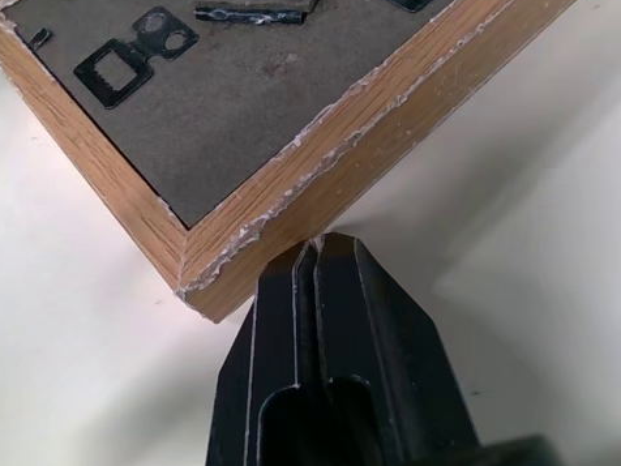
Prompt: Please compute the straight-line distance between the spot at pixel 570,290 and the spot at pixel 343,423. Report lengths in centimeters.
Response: roughly 5.6cm

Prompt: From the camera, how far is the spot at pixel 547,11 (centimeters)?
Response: roughly 10.9cm

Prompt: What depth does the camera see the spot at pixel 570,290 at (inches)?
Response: roughly 3.8in

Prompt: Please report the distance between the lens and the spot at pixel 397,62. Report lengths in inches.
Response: roughly 3.8in

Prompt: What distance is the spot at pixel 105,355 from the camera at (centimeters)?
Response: roughly 11.9cm

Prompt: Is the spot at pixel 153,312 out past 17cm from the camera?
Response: no

